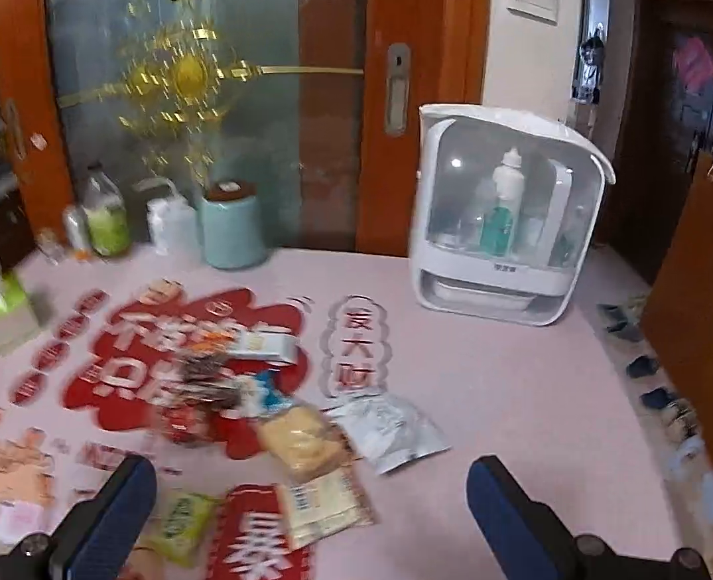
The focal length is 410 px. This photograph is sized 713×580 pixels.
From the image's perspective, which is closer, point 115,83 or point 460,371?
point 460,371

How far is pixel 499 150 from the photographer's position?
19.91 inches

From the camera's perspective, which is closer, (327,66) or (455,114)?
(455,114)

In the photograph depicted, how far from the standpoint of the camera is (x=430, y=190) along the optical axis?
0.506 m

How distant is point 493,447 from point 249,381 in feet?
0.958

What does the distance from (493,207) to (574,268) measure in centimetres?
14.7

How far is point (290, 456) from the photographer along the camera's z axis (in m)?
0.356

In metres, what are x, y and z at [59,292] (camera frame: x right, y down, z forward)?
(-0.529, -0.012, 0.588)

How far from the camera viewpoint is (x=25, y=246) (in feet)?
4.359

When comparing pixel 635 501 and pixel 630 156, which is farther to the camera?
pixel 630 156

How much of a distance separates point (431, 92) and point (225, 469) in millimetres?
604

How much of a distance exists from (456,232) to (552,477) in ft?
1.100

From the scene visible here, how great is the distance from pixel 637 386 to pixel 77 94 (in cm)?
223.7

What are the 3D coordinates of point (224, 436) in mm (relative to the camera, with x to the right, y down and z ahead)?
(-139, 154, 394)

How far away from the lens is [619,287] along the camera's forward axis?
2.282 m

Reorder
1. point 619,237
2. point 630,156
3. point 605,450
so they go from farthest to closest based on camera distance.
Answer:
point 619,237, point 630,156, point 605,450

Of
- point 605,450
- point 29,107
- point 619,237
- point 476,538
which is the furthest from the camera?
point 619,237

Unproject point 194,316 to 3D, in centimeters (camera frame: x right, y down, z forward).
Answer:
(-23.4, 3.5, 55.7)

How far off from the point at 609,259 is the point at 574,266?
2622mm

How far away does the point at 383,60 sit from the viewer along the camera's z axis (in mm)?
576

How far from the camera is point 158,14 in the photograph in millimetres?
523

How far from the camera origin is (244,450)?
38.1 centimetres

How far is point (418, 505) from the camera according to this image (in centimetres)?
34.6
